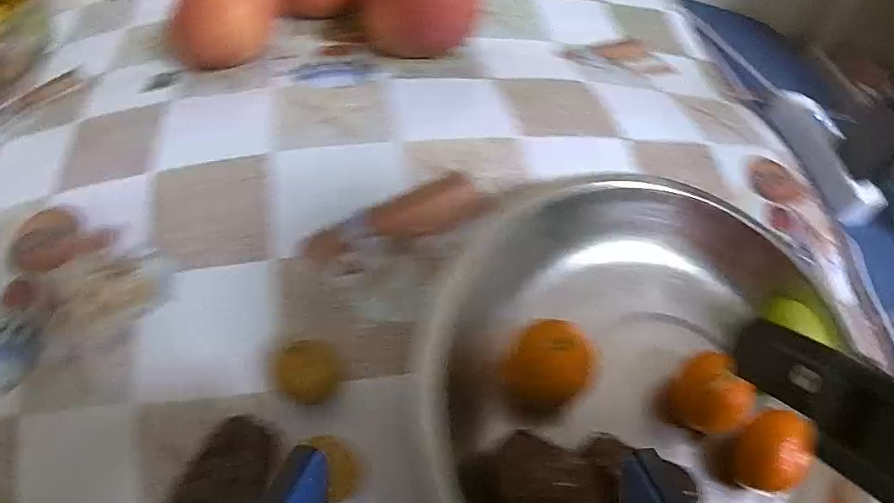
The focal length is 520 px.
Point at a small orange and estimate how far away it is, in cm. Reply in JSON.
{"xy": [551, 363], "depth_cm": 19.1}
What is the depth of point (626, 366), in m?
0.228
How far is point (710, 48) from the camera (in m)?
0.392
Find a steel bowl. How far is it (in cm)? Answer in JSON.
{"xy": [650, 264], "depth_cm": 25.3}
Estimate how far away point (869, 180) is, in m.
0.297
